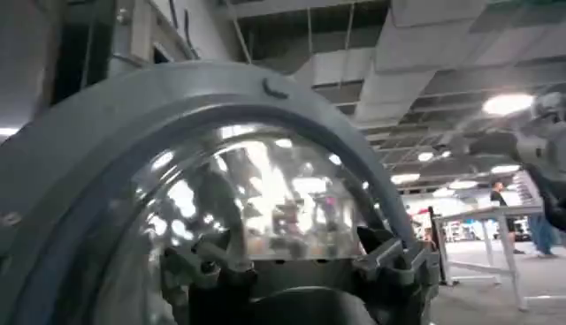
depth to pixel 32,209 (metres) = 0.145
